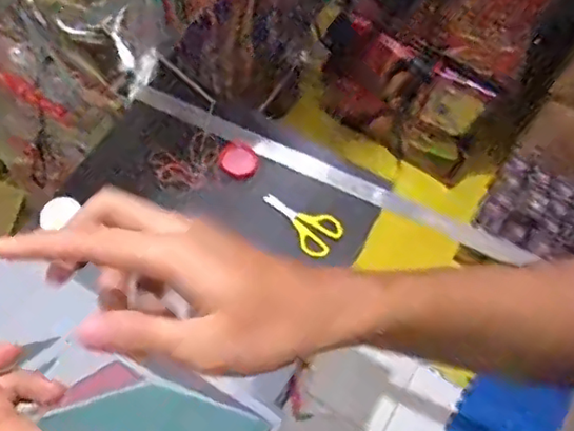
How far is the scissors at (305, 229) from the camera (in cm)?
90.2
